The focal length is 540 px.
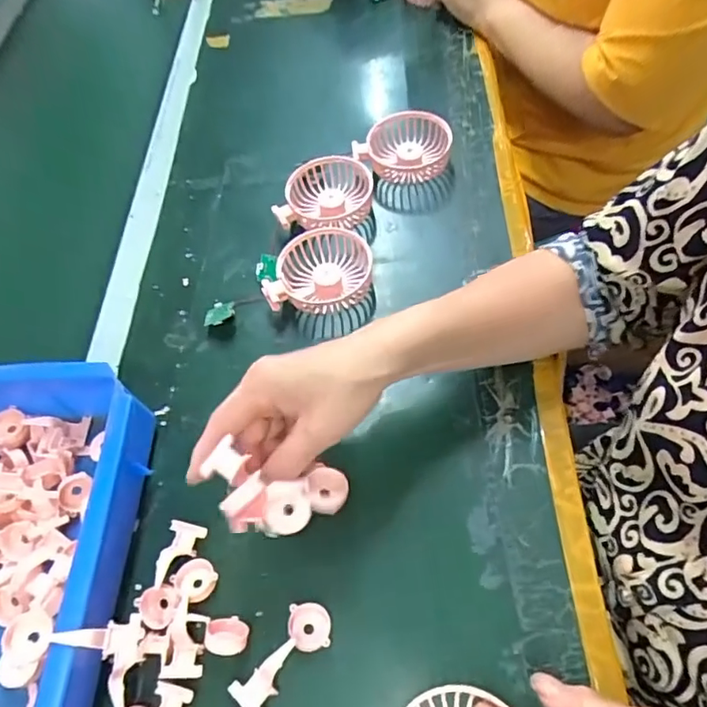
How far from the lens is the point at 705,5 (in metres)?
0.489

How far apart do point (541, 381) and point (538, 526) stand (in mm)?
120

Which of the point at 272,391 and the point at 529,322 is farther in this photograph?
the point at 529,322

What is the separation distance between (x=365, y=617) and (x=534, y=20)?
2.445 ft

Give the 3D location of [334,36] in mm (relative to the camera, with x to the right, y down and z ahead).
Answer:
(-27, -436, 739)

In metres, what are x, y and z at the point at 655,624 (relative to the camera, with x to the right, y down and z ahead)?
(0.188, 0.168, 0.333)

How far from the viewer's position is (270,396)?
33.0 cm

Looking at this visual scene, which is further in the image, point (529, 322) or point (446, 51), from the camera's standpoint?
point (446, 51)

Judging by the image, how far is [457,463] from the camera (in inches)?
16.85

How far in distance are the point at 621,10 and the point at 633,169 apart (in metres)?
0.240

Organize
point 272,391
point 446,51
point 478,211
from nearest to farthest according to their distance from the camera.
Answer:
point 272,391 < point 478,211 < point 446,51

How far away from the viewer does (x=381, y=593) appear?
401mm

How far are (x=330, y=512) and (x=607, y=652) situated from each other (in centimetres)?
20.8

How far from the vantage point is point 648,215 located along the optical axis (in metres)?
0.332

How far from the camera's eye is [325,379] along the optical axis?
33.3 cm

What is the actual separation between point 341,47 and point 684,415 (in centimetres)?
67.8

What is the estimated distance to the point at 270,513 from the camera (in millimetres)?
341

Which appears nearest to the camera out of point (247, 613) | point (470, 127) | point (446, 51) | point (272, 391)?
point (272, 391)

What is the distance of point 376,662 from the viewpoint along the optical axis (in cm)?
37.7

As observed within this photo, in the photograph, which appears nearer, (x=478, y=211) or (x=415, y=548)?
(x=415, y=548)

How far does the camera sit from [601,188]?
73.8cm

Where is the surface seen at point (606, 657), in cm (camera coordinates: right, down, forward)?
(16.8, 20.2, 35.7)

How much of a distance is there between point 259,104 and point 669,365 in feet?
2.606
